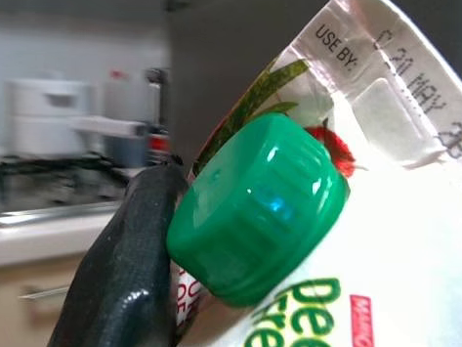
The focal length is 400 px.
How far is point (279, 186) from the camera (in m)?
0.062
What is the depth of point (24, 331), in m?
0.557
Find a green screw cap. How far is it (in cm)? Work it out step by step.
Pixel: (266, 198)
Edges: (198, 280), (316, 140)
Size in pixels = sqrt((316 - 198)^2 + (280 - 140)^2) = 183 px
Actual size: about 3.0 cm
Distance from the camera = focal length * actual size / size in pixels = 400 * 3.0 / 183 = 6.6 cm
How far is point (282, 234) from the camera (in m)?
0.062
